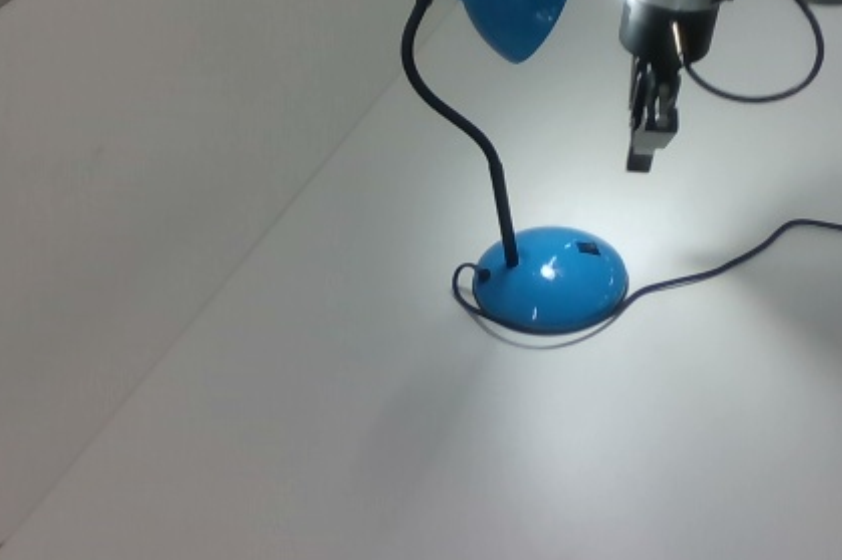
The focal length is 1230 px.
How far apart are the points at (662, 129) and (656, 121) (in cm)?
0.9
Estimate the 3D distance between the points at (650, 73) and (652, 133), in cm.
4.8
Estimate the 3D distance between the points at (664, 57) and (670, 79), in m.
0.021
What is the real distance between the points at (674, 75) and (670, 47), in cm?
2.7
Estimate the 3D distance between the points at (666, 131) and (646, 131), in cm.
1.6
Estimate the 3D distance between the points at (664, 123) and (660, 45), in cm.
6.2
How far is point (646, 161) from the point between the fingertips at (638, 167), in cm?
2.2
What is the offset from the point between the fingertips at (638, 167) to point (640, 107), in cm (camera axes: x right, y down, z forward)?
-0.4, -4.9, -5.3
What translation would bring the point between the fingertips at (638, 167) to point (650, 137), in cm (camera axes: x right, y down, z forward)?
0.1, -2.3, -8.0
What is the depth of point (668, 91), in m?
0.972
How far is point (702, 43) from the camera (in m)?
0.956
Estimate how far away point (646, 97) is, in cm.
98.7
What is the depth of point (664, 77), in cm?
96.5
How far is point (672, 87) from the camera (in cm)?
96.8
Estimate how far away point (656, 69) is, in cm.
96.2
